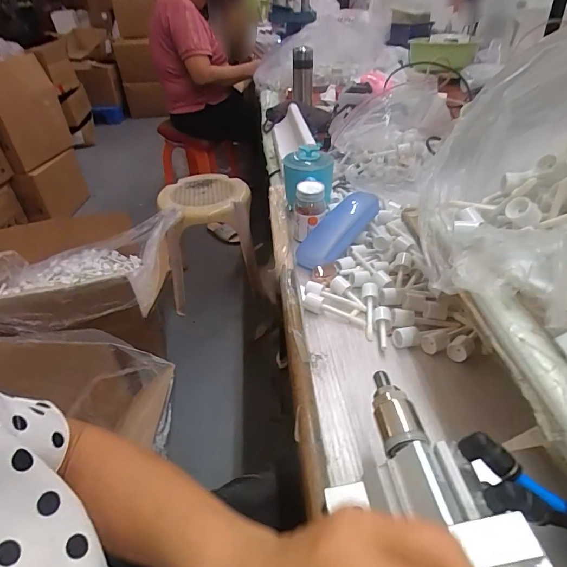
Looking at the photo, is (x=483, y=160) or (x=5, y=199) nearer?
(x=483, y=160)

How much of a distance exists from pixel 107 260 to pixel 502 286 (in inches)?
46.89

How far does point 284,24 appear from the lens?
2.244 metres

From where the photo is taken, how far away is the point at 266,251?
1.925 m

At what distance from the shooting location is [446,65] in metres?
1.111

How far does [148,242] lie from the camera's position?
1.126 m

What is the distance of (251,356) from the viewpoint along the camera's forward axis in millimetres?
1356

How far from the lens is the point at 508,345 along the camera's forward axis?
0.879ft

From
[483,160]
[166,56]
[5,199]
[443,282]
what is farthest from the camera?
[5,199]

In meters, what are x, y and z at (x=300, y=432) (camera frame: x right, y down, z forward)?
(0.015, 0.131, 0.339)

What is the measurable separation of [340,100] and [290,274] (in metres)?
0.907

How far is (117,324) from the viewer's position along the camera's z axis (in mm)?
1008

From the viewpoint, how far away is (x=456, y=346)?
39.5cm

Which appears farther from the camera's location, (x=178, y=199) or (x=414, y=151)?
(x=178, y=199)

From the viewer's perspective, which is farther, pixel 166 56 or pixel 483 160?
pixel 166 56

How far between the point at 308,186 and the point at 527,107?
27.1 centimetres

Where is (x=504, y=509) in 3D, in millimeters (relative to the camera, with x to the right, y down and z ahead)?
(111, 113, 194)

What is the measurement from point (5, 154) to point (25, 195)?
209mm

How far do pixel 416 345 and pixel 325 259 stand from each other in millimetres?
165

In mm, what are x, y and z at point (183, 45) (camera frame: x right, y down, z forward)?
(-476, -1131, 1834)

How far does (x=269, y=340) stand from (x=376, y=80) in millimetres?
1050

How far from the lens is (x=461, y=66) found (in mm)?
1429

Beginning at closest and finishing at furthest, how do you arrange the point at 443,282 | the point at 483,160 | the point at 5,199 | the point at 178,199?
1. the point at 443,282
2. the point at 483,160
3. the point at 178,199
4. the point at 5,199
